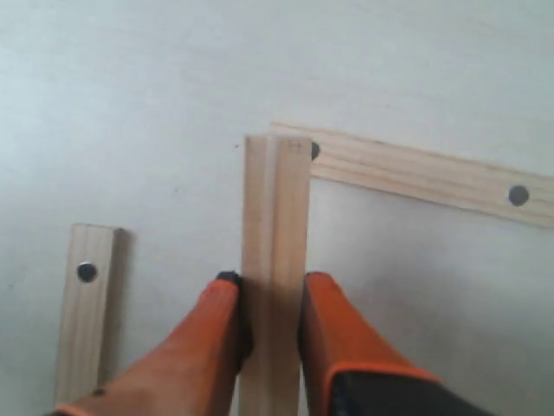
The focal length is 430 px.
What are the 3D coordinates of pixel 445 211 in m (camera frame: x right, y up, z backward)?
(0.061, -0.008, -0.155)

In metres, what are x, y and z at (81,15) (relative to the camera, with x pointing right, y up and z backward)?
(-0.076, 0.069, -0.170)

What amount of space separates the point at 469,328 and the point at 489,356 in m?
0.012

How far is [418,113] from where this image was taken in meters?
0.155

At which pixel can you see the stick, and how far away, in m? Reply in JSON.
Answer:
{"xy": [274, 260], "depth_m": 0.102}

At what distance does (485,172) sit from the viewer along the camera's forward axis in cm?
15.3

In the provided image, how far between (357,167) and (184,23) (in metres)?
0.086

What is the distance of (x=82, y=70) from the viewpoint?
0.169 metres

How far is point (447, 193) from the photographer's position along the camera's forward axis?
15.4 centimetres

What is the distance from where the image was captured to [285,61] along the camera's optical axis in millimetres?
160

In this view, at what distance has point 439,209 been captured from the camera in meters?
0.155

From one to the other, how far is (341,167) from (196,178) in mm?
55

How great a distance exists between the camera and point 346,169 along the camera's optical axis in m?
0.158

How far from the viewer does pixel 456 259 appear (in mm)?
154
